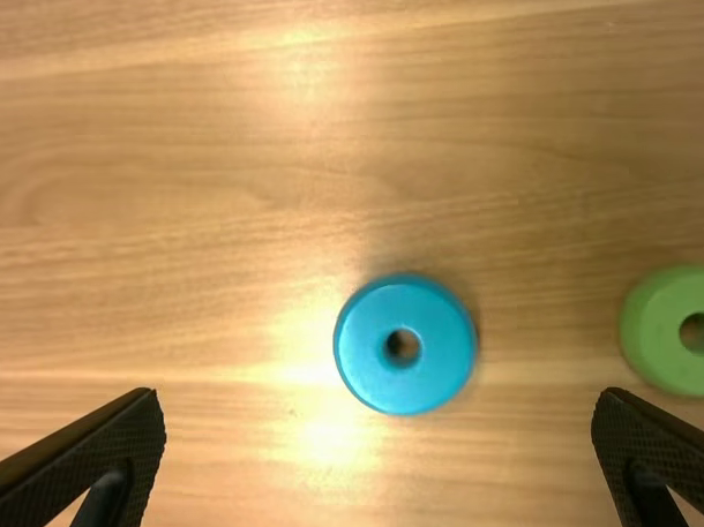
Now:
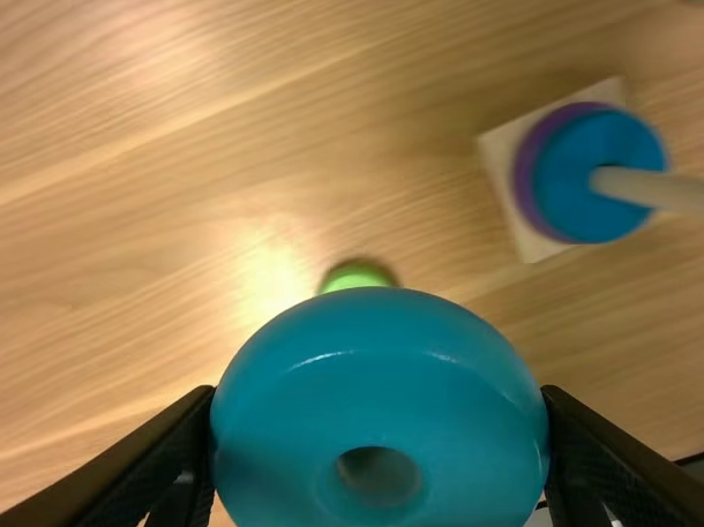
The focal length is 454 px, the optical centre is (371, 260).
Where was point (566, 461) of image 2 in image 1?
on the gripper
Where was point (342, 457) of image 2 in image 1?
moved
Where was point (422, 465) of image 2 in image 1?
moved
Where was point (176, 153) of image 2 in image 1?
[502, 45]
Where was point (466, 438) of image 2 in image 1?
moved
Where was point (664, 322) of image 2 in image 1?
out of view
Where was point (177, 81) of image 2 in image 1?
out of view
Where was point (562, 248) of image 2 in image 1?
out of view
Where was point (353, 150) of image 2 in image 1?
out of view
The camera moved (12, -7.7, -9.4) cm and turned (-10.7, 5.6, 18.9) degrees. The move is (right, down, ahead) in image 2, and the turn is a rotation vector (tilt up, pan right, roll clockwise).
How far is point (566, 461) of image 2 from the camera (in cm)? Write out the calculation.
Match in image 1: it moves with the camera, so can't triangulate
Depth by eye ≈ 6.7 cm
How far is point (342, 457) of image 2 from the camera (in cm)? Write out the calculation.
Match in image 1: it moved, so can't triangulate
Depth by eye ≈ 8.7 cm
